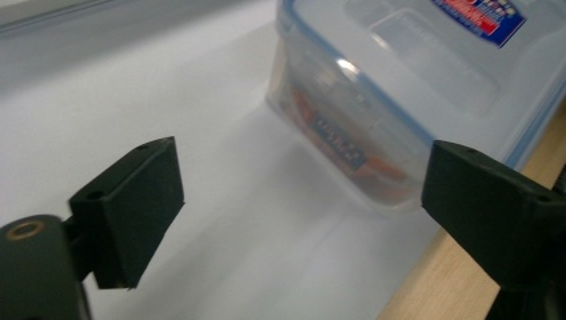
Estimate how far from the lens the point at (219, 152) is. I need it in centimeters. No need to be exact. around 16 cm
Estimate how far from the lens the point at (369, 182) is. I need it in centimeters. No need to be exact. around 17 cm
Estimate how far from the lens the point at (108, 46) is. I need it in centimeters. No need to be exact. around 18 cm
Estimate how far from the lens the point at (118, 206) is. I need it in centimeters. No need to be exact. around 7 cm
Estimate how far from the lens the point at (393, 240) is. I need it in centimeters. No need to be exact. around 16 cm
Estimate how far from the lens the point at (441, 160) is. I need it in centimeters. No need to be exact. around 9 cm
